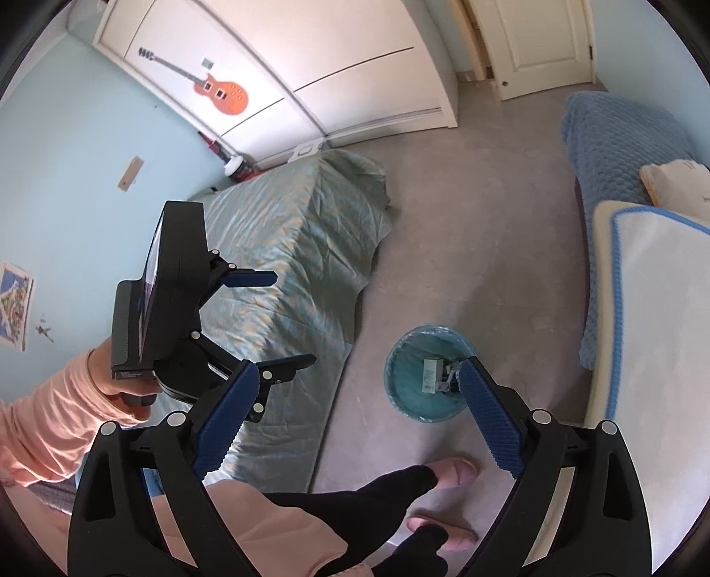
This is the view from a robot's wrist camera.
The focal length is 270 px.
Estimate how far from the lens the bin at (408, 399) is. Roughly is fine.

66 cm

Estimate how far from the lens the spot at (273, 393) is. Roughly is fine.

68 cm

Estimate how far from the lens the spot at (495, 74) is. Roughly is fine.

94 cm

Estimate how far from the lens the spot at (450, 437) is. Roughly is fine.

72 cm

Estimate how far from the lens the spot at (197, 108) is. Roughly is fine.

126 cm

